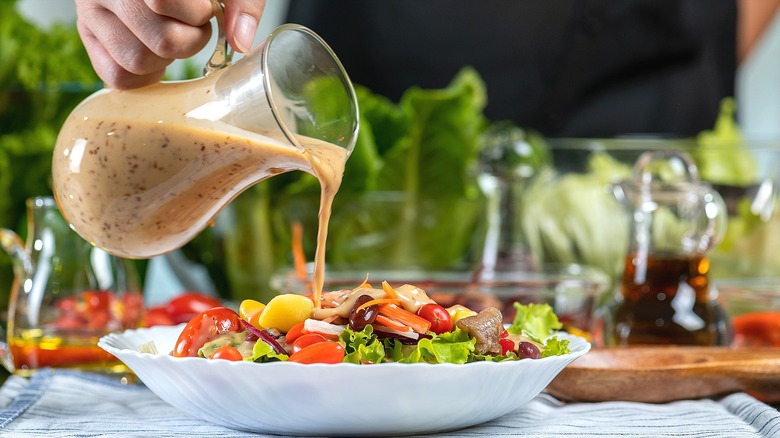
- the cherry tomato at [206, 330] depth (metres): 0.726
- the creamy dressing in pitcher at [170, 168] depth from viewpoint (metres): 0.734
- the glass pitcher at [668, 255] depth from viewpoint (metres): 0.901
